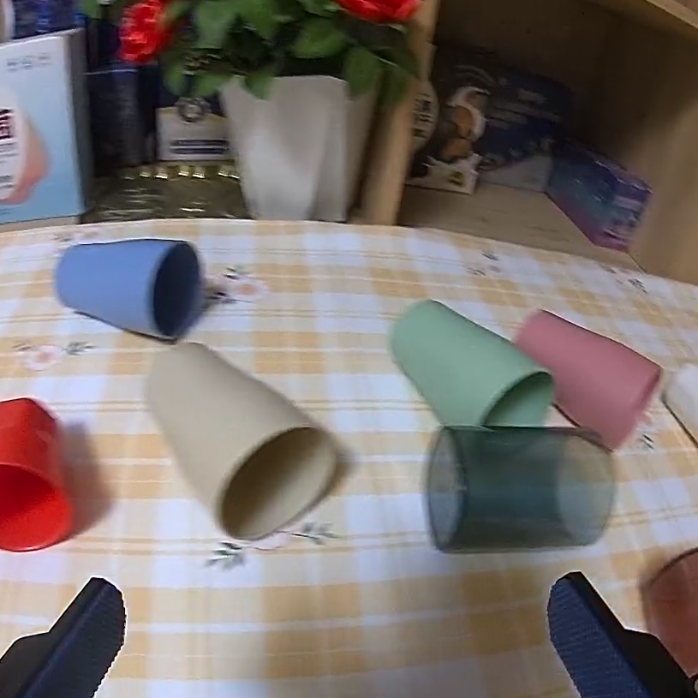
Input: Taking horizontal pixel position as a number rising toward the right, does the red cup seen at column 10, row 502 score higher than the blue cup seen at column 144, row 285?
Output: no
Input: Calling sorted(objects, key=lambda o: o.y) on pixel coordinates with y pointing down, which is first, the blue cup seen at column 144, row 285 or the beige cup seen at column 248, row 451?
Output: the blue cup
Input: If paint floods the photo upward from the bottom, does the blue cup seen at column 144, row 285 stay clear of it longer than the red cup seen at column 10, row 502?
Output: yes
Input: To shift a zoomed-in viewing window from the red cup seen at column 10, row 502 over to the beige cup seen at column 248, row 451, would the window move right or left?
Output: right
